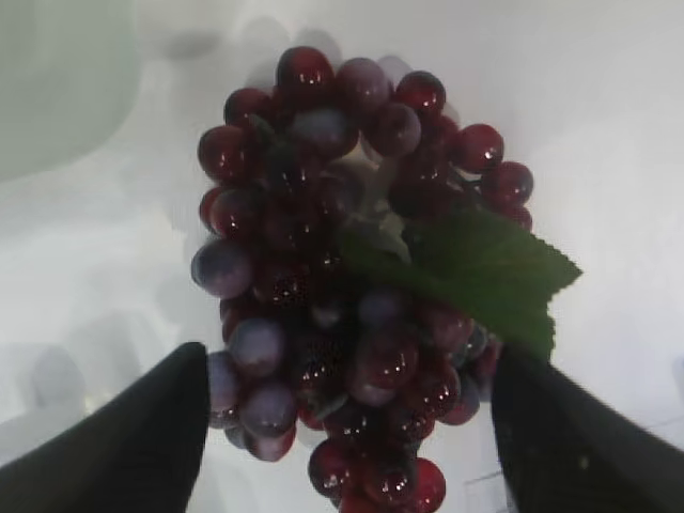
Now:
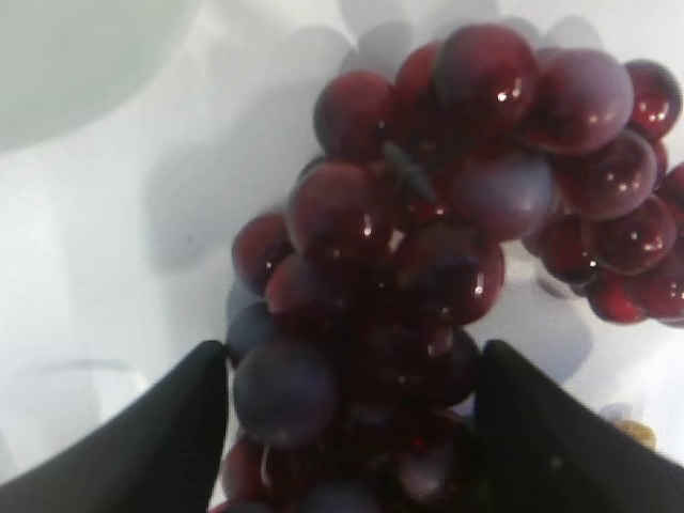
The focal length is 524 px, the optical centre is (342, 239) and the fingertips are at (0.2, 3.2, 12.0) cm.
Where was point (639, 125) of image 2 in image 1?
[416, 107]
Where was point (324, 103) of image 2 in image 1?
[229, 101]
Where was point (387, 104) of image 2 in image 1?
[263, 103]
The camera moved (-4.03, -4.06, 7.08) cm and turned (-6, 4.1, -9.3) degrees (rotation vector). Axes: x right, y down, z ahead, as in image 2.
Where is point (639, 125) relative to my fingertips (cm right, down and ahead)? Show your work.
In image 1: (416, 107)
Lens distortion: small
Corrected for the turn = (416, 107) rotated by (6, -4.1, 9.3) degrees = (405, 60)
Shift in x = 405 - 639 = -234 px
Pixels from centre = 405 - 342 = 63 px
Depth = (focal length * move right - pixels from centre * move ahead) / shift = (524 * (-4.03) - 63 * 7.08) / (-234) = (-2111.72 - 446.04) / (-234) = -2557.76 / (-234) = 10.9 cm
Right of the camera = (x - centre x) * depth / focal length = (639 - 342) * 10.9 / 524 = 6.2 cm
Down from the camera = (y - centre y) * depth / focal length = (125 - 239) * 10.9 / 524 = -2.4 cm
Offset = (right, down, depth) - fingertips = (6.2, -2.4, 10.9) - (0.2, 3.2, 12.0) = (6.0, -5.6, -1.1) cm
Between the fingers? no
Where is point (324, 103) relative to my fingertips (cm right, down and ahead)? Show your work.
In image 1: (229, 101)
Lens distortion: small
Corrected for the turn = (229, 101) rotated by (6, -4.1, 9.3) degrees = (214, 17)
Shift in x = 214 - 324 = -110 px
Pixels from centre = 214 - 342 = -128 px
Depth = (focal length * move right - pixels from centre * move ahead) / shift = (524 * (-4.03) - (-128) * 7.08) / (-110) = (-2111.72 - (-906.24)) / (-110) = -1205.48 / (-110) = 11.0 cm
Right of the camera = (x - centre x) * depth / focal length = (324 - 342) * 11.0 / 524 = -0.4 cm
Down from the camera = (y - centre y) * depth / focal length = (103 - 239) * 11.0 / 524 = -2.9 cm
Offset = (right, down, depth) - fingertips = (-0.4, -2.9, 11.0) - (0.2, 3.2, 12.0) = (-0.6, -6.1, -1.0) cm
Between the fingers? no
